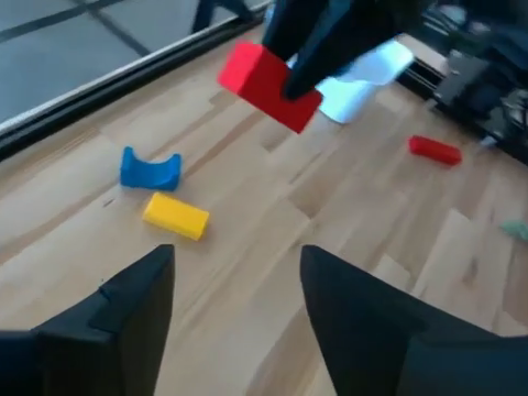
Q1. Applying a synthetic depth-of-field filter focused right near the lens, which would lose more detail, the red block at [254, 73] or the small yellow block at [176, 216]?
A1. The small yellow block

Q2. Sorting by position in the frame with the lowest in the image listed first, which of the red block at [254, 73] or the small blue block at [144, 175] comes first?
A2. The small blue block

Q3. Listing the red block at [254, 73] and the small blue block at [144, 175] by position from left to right, someone accidentally reversed the order. Which ended up first, the small blue block at [144, 175] or the red block at [254, 73]?
A3. The red block

Q4. Trimming the image upward from its lower edge, which of the small blue block at [144, 175] or the red block at [254, 73] is the last to be trimmed off?
A4. The red block

Q5. If x increases rightward in the image, is the image x of the red block at [254, 73] minus the image x of the small blue block at [144, 175] negative or positive?
A5. Positive

